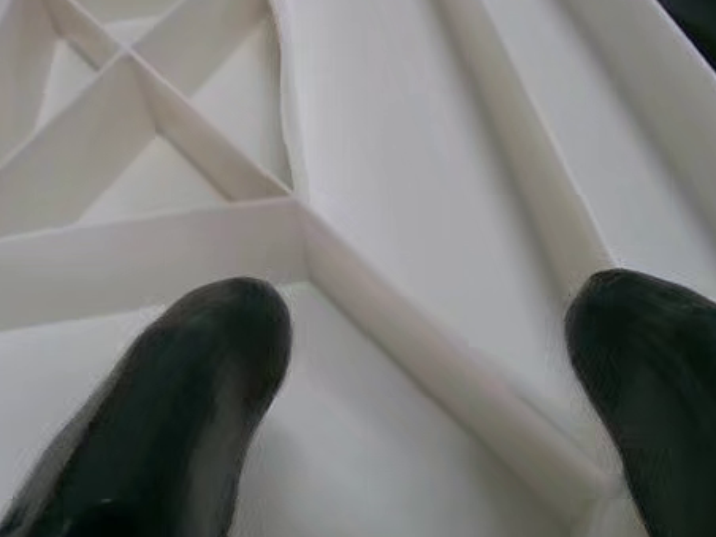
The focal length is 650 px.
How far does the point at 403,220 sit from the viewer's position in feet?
0.47

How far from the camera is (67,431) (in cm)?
6.4

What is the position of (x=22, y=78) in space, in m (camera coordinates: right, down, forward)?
(-0.093, -0.053, 0.177)

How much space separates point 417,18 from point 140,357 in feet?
0.50

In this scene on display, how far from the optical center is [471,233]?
0.14m

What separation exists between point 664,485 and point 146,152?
141mm

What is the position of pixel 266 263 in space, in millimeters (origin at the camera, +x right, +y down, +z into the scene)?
(-19, -1, 134)

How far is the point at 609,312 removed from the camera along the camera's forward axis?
8.8cm

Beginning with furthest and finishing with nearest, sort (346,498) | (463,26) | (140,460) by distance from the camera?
1. (463,26)
2. (346,498)
3. (140,460)

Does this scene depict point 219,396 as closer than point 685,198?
Yes

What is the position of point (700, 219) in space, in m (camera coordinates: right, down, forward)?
(0.070, -0.010, 0.128)

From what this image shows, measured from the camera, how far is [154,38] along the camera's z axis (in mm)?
164

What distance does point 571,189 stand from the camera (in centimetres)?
13.0

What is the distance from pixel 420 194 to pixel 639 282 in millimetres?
66

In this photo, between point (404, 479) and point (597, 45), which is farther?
point (597, 45)

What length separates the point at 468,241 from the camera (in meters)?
0.14

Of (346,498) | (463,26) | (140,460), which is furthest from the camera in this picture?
(463,26)

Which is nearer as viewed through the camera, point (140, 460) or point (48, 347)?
point (140, 460)

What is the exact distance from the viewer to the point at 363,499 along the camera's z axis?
0.11 meters

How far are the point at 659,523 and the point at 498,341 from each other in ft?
0.17

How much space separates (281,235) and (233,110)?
55 millimetres

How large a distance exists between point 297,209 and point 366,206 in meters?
0.02

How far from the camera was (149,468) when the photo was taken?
2.43 inches
